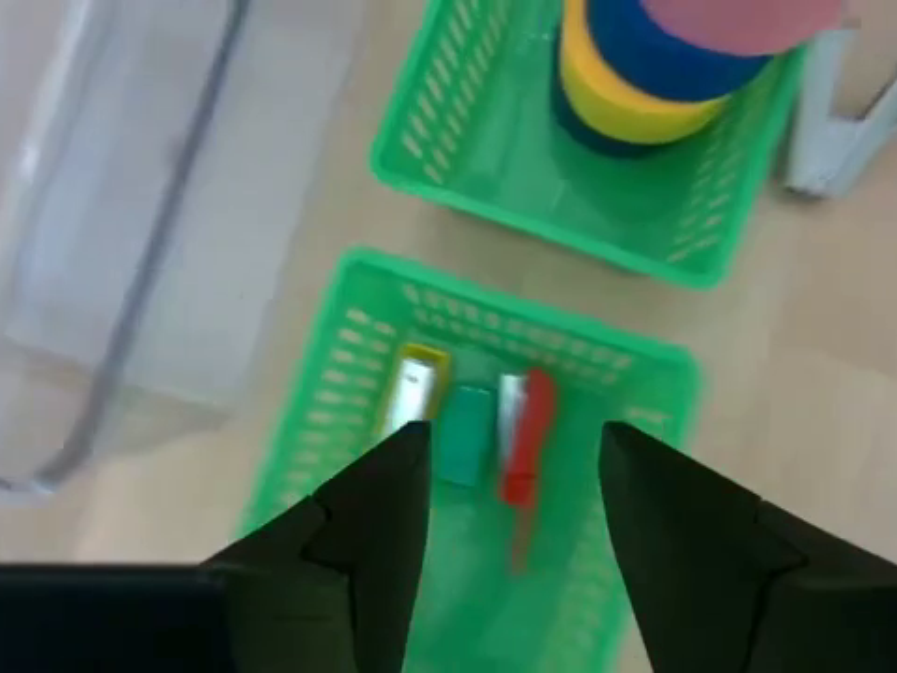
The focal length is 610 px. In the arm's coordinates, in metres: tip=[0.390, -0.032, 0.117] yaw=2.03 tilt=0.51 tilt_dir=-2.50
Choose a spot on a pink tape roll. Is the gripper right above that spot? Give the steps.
Pink tape roll: at (733, 27)
Spot straight below the gripper: (519, 443)
Gap right in the picture ≈ 0.055 m
Gap up in the picture ≈ 0.103 m
Picture right, in the arm's axes = (cos(yaw), sin(yaw)) = (cos(2.03), sin(2.03)) = (-0.443, 0.896)
Picture up, in the arm's axes = (-sin(yaw), cos(yaw)) = (-0.896, -0.443)
Move = gap right · picture right + gap up · picture up = 0.055 · (-0.443, 0.896) + 0.103 · (-0.896, -0.443) = (-0.117, 0.004) m
Target = tip + move = (0.390, -0.032) + (-0.117, 0.004) = (0.273, -0.028) m
Distance to move = √((-0.117)² + 0.004²) = 0.117 m
Lined up (within 0.02 m)? 0.117 ≥ 0.02, so no
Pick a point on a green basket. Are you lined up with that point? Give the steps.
Green basket: at (537, 619)
Spot straight below the gripper: (519, 443)
Gap right in the picture ≈ 0.006 m
Gap up in the picture ≈ -0.065 m
Picture right, in the arm's axes = (cos(yaw), sin(yaw)) = (cos(2.03), sin(2.03)) = (-0.443, 0.896)
Picture up, in the arm's axes = (-sin(yaw), cos(yaw)) = (-0.896, -0.443)
Move = gap right · picture right + gap up · picture up = 0.006 · (-0.443, 0.896) + (-0.065) · (-0.896, -0.443) = (0.056, 0.034) m
Target = tip + move = (0.390, -0.032) + (0.056, 0.034) = (0.446, 0.002) m
Distance to move = √(0.056² + 0.034²) = 0.066 m
Lined up (within 0.02 m)? 0.066 ≥ 0.02, so no
